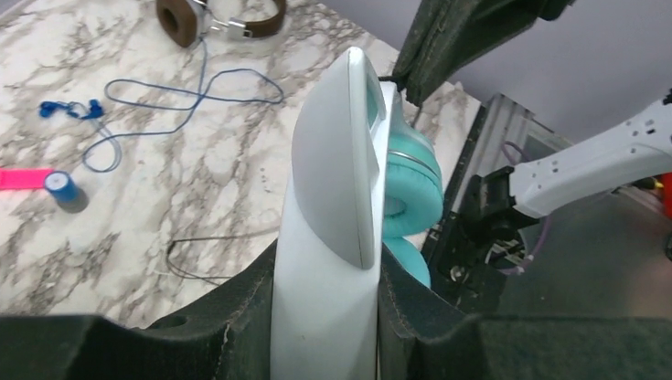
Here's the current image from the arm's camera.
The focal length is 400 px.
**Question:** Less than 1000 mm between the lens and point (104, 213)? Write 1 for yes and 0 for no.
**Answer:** 1

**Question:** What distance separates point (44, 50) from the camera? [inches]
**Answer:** Point (44, 50) sits about 23.1 in away.

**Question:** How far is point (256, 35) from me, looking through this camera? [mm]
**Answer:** Around 685 mm.

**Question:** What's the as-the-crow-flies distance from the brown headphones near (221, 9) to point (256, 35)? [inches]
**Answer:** They're about 3.4 in apart.

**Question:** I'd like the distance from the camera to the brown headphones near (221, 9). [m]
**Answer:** Its depth is about 0.705 m.

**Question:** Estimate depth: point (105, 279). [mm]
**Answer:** Roughly 490 mm.

